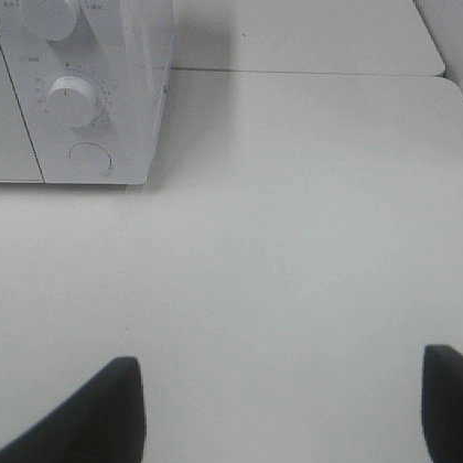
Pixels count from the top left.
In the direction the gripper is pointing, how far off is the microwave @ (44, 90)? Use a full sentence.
The forward distance from the fingertips along the tool axis to the microwave is 35.4 cm.
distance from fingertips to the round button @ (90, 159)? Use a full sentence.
The distance separating the round button @ (90, 159) from the fingertips is 41.7 cm.
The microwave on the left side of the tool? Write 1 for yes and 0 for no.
1
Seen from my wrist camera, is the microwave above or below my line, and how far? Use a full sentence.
In the wrist view, the vertical jog that puts the tool tip in line with the microwave is 2.9 cm up.
